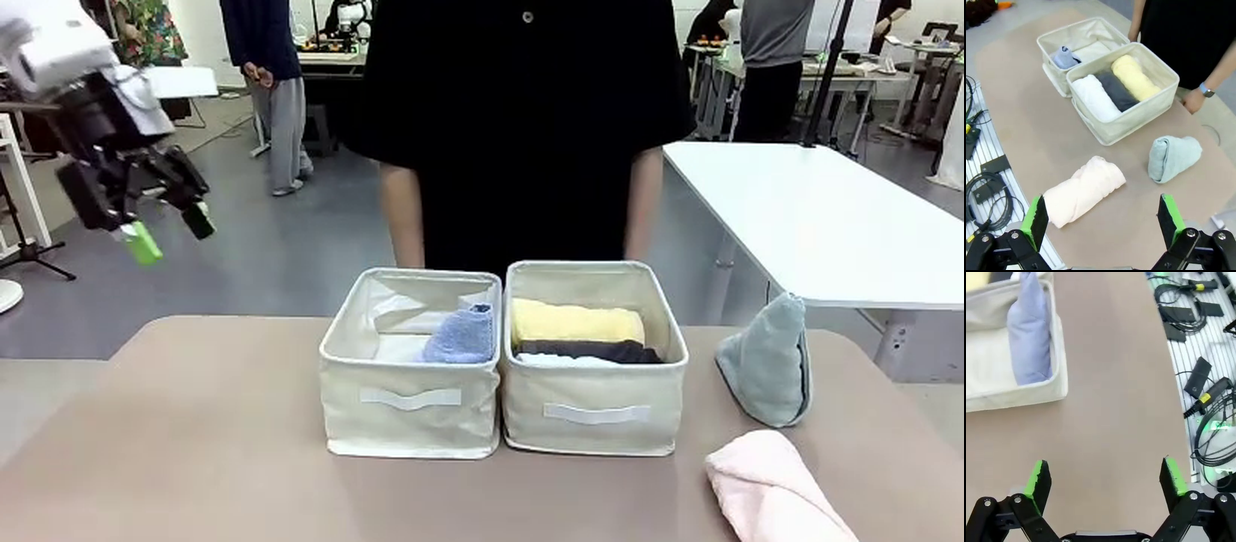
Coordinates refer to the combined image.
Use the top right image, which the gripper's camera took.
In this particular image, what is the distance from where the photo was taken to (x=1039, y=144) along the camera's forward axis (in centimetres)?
64.1

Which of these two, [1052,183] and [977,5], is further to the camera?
[977,5]

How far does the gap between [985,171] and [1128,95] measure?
0.622 meters

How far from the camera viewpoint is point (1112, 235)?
517 millimetres

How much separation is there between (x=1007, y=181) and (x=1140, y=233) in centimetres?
52.6

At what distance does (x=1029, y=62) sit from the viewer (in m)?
0.805

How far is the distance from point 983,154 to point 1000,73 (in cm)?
35.6

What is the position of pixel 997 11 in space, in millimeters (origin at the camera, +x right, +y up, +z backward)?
(-1704, 2031, -2680)

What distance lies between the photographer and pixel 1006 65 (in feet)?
2.654

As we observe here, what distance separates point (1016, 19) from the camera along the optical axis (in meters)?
2.472

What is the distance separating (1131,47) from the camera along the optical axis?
0.648 meters

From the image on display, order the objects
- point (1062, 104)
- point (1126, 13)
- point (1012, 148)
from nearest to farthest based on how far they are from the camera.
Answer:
point (1012, 148) < point (1062, 104) < point (1126, 13)

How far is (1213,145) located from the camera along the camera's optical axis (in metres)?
0.618

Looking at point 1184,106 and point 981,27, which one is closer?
point 1184,106

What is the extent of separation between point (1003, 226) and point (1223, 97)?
2.066 metres

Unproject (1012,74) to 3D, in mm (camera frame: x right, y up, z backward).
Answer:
(-367, 251, -782)

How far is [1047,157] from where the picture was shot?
2.039ft

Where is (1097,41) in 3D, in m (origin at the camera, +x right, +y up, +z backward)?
(-0.018, 0.398, -0.827)

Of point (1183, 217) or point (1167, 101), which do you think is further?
point (1167, 101)

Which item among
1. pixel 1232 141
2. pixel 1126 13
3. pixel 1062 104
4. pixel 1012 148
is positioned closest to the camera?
pixel 1012 148

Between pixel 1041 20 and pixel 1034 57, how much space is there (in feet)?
1.013

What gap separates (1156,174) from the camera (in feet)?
1.756

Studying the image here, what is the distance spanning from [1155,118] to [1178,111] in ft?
0.296
